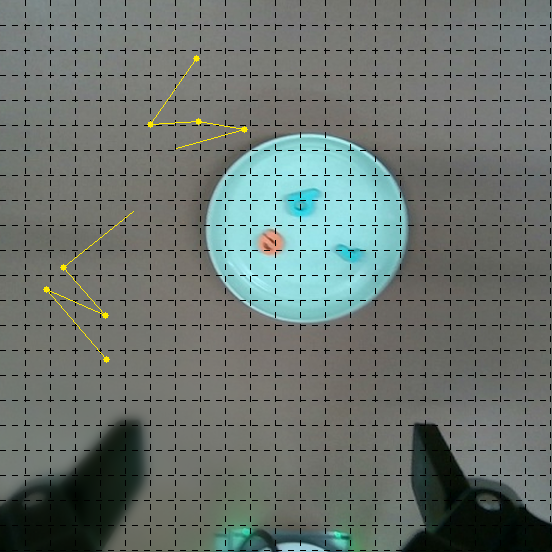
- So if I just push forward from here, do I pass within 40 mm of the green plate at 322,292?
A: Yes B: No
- A
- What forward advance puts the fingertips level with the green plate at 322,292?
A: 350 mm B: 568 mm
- A
